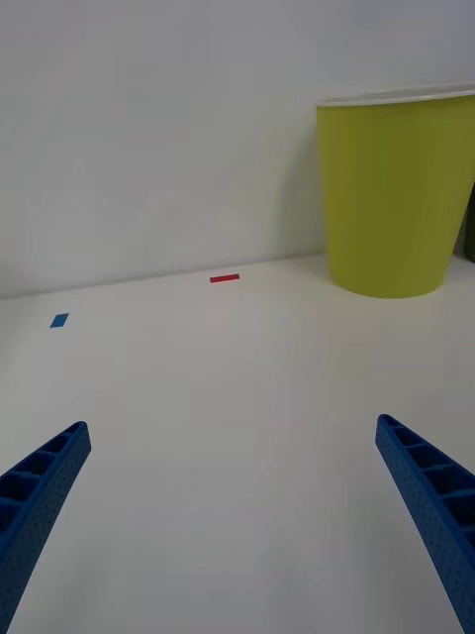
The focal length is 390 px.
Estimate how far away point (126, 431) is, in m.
0.340
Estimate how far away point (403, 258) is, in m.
0.471
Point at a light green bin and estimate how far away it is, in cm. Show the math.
Position in the image: (397, 188)
Edge pixels: (394, 99), (407, 297)
Span in pixels = √((407 − 394)² + (297 − 99)²) = 198 px
Physical span ≈ 23.4 cm
Distance from the camera = focal length × physical span ÷ span in pixels = 390 × 23.4 ÷ 198 = 46.1 cm
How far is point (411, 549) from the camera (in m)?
0.224
